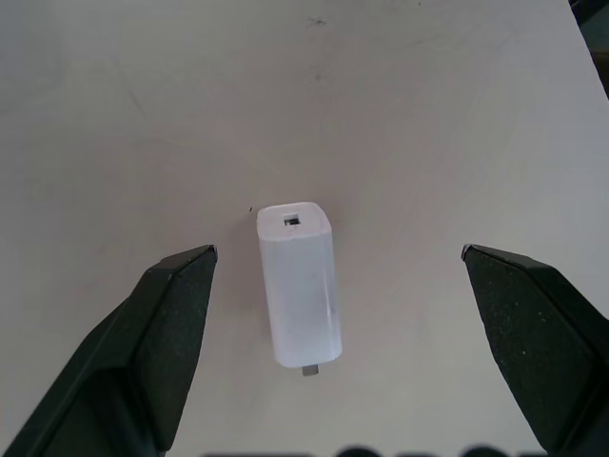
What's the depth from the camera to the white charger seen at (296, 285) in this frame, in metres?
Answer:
0.115 m
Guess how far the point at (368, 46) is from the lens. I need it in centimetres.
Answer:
12.3 cm
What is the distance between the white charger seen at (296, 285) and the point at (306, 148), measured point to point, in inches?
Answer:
1.9 in
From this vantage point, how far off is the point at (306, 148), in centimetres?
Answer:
13.1 cm
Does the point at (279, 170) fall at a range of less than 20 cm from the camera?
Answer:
yes
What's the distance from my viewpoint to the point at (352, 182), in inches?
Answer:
5.4 in
